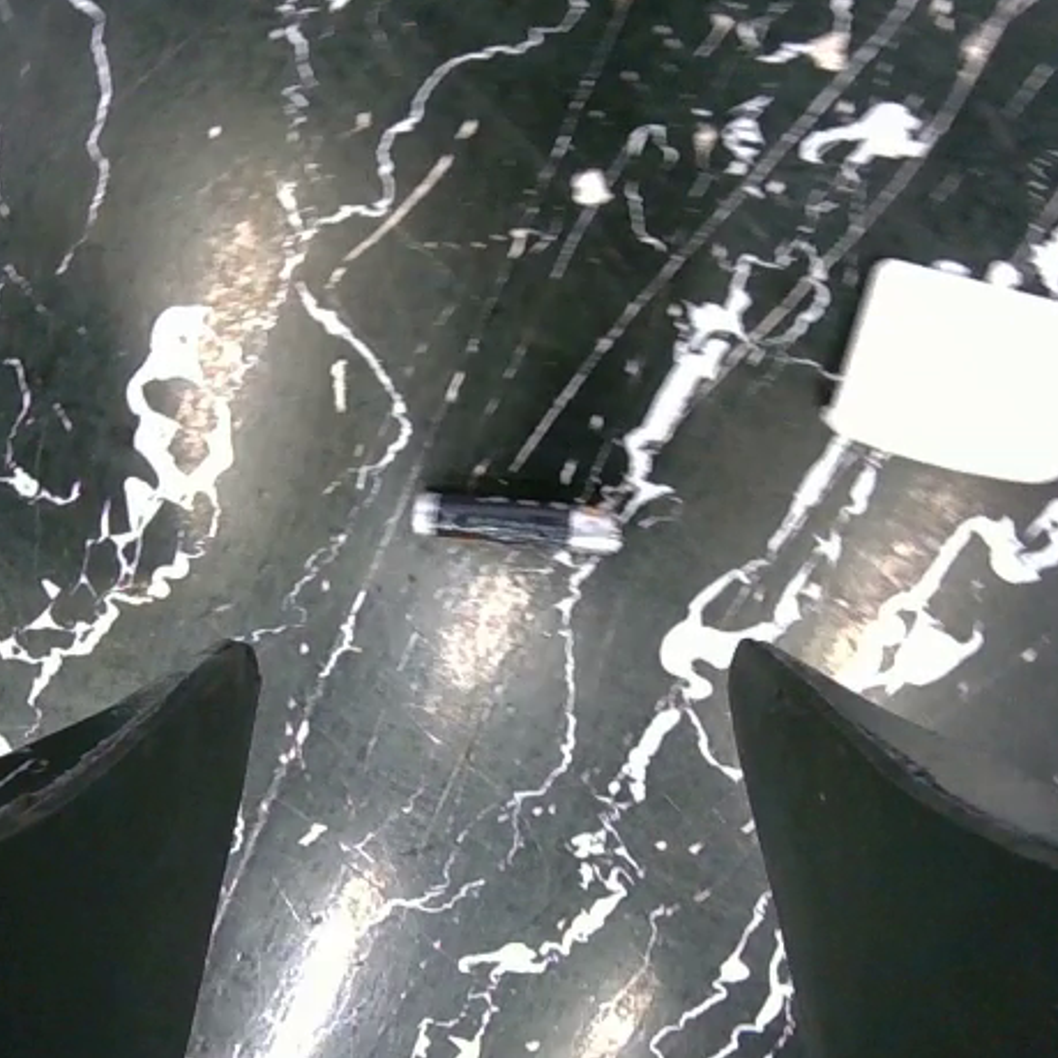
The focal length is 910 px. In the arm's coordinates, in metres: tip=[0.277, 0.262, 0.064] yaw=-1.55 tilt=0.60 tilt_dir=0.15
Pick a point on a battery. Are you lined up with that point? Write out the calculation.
Battery: at (439, 515)
Going straight down, the gripper lands at: (522, 567)
Gap right in the picture ≈ -0.017 m
Gap up in the picture ≈ 0.013 m
Picture right, in the arm's axes = (cos(yaw), sin(yaw)) = (cos(-1.55), sin(-1.55)) = (0.021, -1.000)
Picture up, in the arm's axes = (-sin(yaw), cos(yaw)) = (1.000, 0.021)
Move = gap right * picture right + gap up * picture up = -0.017 * (0.021, -1.000) + 0.013 * (1.000, 0.021) = (0.013, 0.017) m
Goal = tip + move = (0.277, 0.262) + (0.013, 0.017) = (0.290, 0.279) m
Distance to move = sqrt(0.013^2 + 0.017^2) = 0.021 m
Lined up (within 0.02 m)? 0.021 >= 0.02, so no
